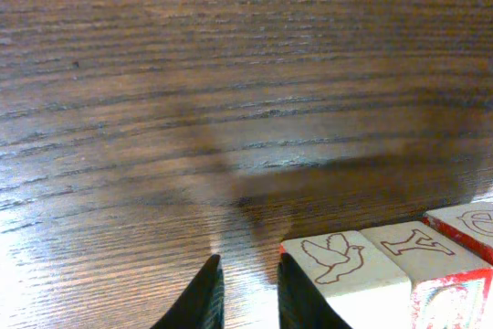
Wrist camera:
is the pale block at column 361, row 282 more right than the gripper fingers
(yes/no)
yes
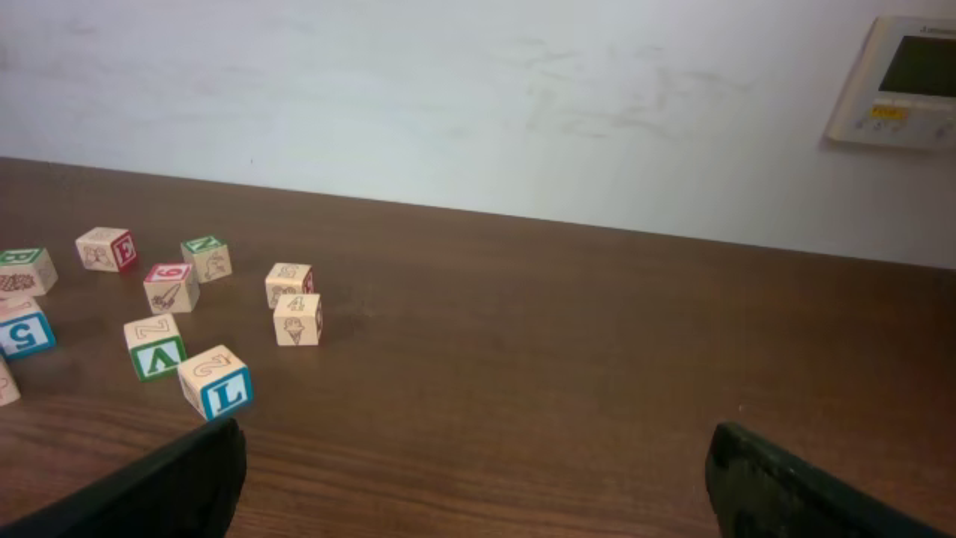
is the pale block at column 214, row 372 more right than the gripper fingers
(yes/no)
no
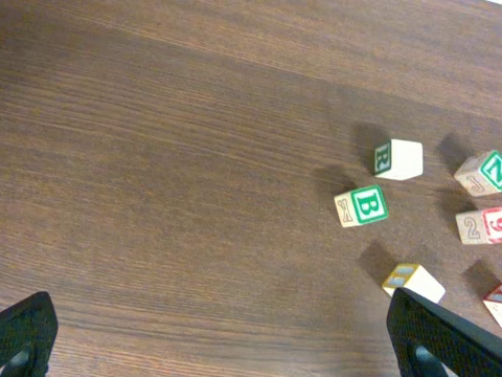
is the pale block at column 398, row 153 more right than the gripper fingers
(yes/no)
yes
